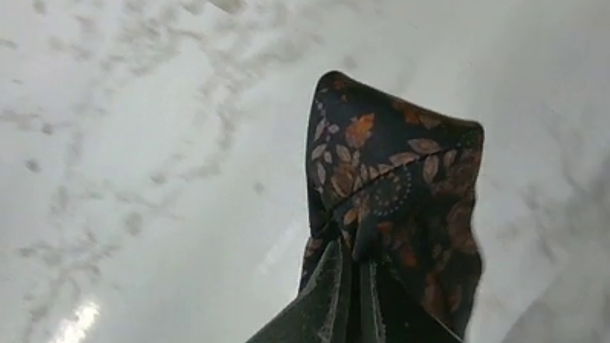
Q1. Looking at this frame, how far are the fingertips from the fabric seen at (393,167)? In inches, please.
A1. The fabric seen at (393,167) is 1.2 inches away.

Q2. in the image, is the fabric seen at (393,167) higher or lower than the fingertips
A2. In the image, the fabric seen at (393,167) appears higher than the fingertips.

